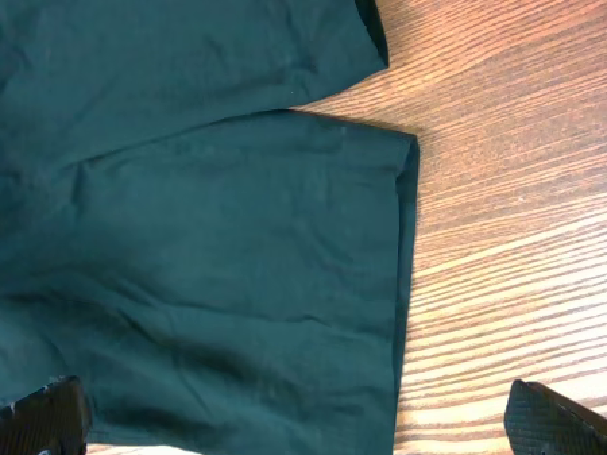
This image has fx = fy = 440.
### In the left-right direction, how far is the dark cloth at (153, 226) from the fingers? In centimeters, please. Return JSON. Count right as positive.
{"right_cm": -12.9}

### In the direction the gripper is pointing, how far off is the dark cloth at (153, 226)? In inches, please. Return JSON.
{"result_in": 10.3}

